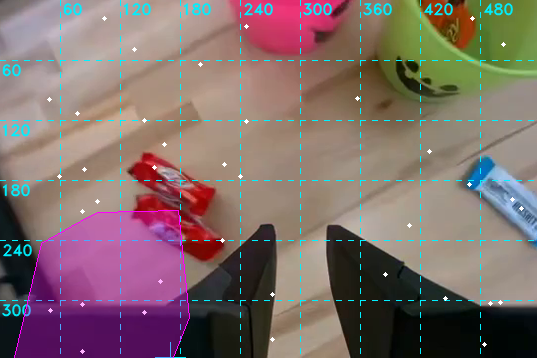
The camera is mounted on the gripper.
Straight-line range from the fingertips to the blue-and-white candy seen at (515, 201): 28 cm.
